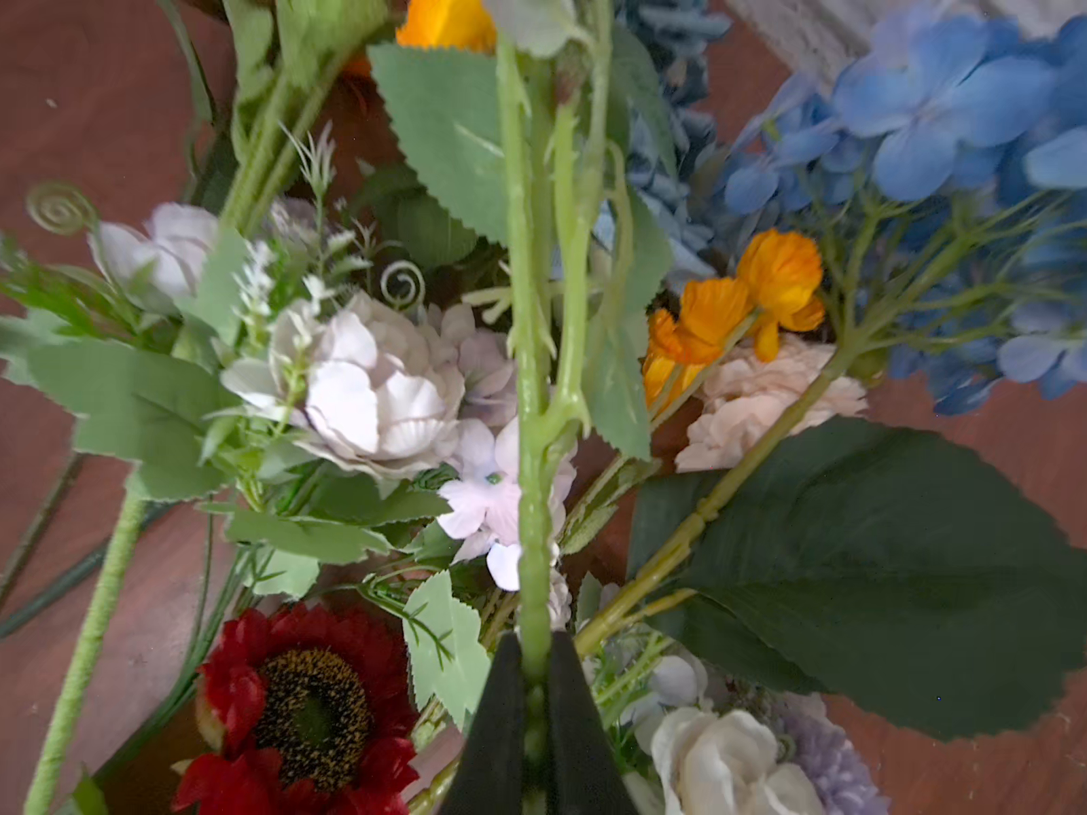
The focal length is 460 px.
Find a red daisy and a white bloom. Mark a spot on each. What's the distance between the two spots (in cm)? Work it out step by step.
Red daisy: pixel (304, 703), depth ~ 17.9 cm
White bloom: pixel (173, 250), depth ~ 16.7 cm
Offset across the image ~ 16.8 cm
Depth offset = 17.9 - 16.7 = 1.2 cm
Straight-line distance = sqrt(offset across the image**2 + depth offset**2) = sqrt(16.8**2 + 1.2**2) = 16.8 cm
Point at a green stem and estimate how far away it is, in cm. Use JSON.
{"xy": [68, 705], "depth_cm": 16.2}
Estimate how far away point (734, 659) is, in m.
0.16
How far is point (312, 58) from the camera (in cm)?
16.8
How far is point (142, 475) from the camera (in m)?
0.13
